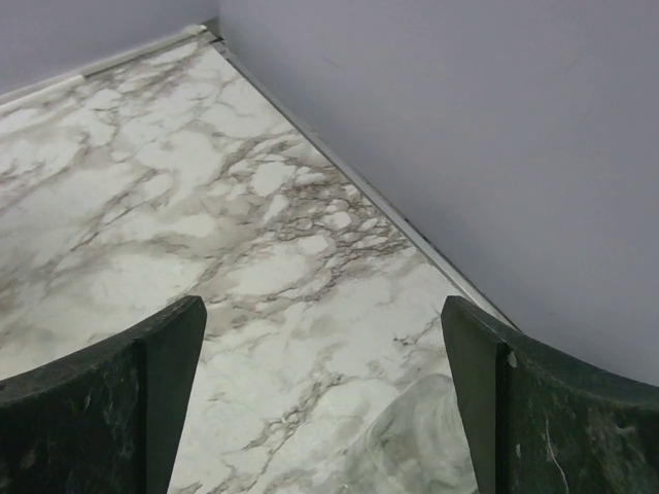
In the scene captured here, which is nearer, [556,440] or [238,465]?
[556,440]

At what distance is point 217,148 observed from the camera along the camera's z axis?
0.536 m

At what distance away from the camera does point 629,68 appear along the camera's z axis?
275mm

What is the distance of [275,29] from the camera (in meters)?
0.572

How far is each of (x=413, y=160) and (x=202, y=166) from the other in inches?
9.47

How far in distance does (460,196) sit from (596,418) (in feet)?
1.357

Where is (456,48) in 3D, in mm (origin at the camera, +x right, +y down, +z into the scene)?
(106, -165, 369)

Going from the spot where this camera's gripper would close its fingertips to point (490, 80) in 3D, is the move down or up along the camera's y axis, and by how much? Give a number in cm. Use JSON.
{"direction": "up", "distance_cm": 15.5}

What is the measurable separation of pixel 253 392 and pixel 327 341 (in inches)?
3.17

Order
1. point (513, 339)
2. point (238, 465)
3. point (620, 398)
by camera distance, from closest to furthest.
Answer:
point (620, 398)
point (513, 339)
point (238, 465)

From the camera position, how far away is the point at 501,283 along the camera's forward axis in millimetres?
470

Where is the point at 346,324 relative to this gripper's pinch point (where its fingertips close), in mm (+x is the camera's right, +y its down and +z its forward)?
(18, 55, 279)

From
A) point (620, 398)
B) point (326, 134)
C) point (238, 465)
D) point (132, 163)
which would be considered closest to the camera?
point (620, 398)

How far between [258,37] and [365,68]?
21.9 centimetres

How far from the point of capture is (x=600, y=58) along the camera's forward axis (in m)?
0.285

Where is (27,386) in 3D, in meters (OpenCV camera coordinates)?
(-0.052, 0.024, 0.077)

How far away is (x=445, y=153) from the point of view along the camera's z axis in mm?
442

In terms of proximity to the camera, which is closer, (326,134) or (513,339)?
(513,339)

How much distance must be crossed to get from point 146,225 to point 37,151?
6.81 inches

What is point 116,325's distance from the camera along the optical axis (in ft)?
1.356

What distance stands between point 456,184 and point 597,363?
22.3 cm

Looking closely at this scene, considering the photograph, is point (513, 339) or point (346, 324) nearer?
point (513, 339)

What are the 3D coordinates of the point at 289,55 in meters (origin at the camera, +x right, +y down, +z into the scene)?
(-0.050, -0.246, 0.574)

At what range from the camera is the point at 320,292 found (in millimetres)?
445

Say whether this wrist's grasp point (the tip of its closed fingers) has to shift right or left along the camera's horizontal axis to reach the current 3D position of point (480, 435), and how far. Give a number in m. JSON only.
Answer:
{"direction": "right", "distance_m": 0.039}

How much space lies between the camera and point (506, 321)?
0.482 meters

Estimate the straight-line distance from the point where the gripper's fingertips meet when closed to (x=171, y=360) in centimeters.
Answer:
5.1
